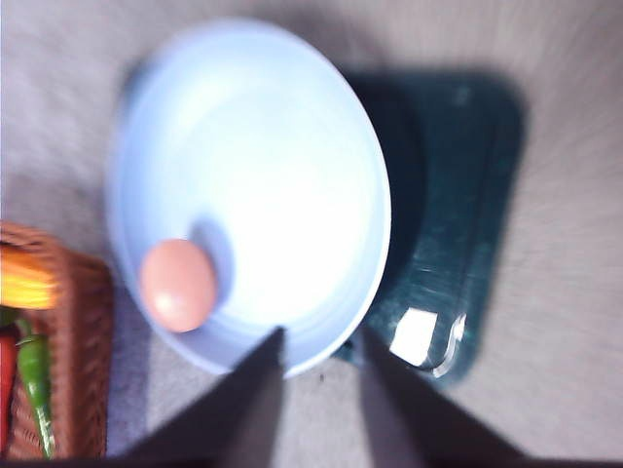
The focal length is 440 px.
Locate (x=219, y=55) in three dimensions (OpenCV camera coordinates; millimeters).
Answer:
(-56, -99, 245)

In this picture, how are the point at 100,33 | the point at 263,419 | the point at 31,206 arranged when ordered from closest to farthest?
the point at 263,419, the point at 100,33, the point at 31,206

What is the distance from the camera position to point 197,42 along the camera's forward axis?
0.797 feet

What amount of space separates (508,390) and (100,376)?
0.994ft

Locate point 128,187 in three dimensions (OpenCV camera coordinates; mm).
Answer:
(-127, -30, 294)

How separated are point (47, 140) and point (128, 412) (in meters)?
0.23

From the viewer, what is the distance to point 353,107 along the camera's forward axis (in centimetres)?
20.1

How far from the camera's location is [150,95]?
0.27m

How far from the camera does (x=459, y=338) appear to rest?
0.737ft

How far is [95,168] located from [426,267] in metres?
0.26

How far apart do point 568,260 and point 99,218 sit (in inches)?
12.56

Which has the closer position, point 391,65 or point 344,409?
point 391,65

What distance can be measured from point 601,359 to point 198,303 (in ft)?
0.70

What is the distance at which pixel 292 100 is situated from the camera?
23.8 centimetres

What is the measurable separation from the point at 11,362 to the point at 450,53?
0.43 m

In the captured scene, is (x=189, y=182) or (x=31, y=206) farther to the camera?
(x=31, y=206)

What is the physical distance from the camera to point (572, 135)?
0.20 metres

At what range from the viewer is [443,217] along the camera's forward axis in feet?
0.73

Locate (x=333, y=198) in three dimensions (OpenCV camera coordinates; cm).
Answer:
(0.7, -1.9, 23.8)

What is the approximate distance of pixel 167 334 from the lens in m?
0.29

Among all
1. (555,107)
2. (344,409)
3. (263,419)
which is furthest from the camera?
(344,409)

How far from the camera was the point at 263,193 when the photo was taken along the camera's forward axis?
0.26 m
